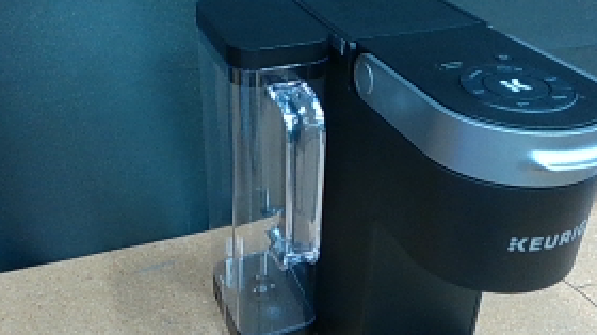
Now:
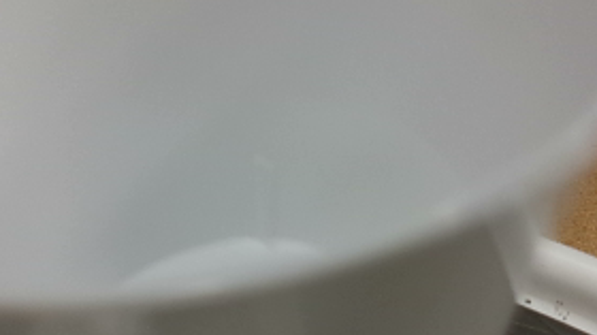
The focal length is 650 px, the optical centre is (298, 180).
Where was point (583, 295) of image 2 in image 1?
out of view
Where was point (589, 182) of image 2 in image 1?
out of view
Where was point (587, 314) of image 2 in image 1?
out of view
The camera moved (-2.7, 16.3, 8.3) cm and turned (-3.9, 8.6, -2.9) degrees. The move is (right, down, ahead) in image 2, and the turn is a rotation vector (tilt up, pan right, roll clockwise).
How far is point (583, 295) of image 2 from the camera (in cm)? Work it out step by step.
Same point in image 1: out of view, so can't triangulate
Depth ≈ 15.1 cm
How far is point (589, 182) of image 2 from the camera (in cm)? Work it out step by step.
Same point in image 1: out of view, so can't triangulate
Depth ≈ 54.9 cm
